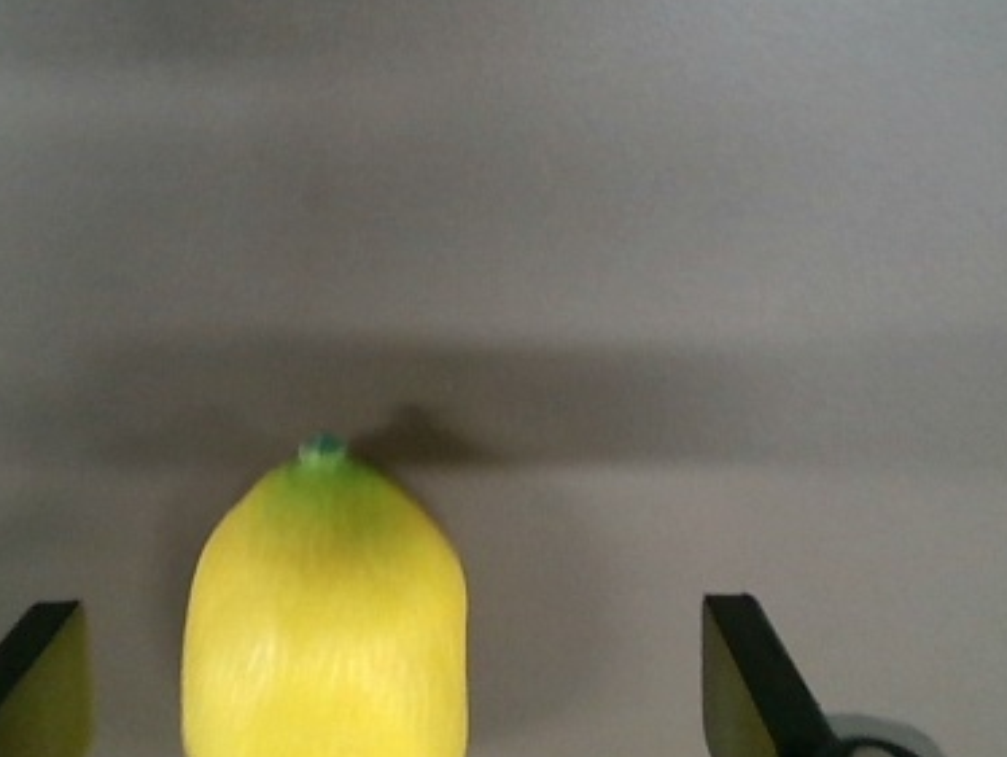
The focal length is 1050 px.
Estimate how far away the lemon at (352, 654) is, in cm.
20.6
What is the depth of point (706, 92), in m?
0.205
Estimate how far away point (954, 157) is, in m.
0.207
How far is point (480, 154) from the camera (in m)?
0.210
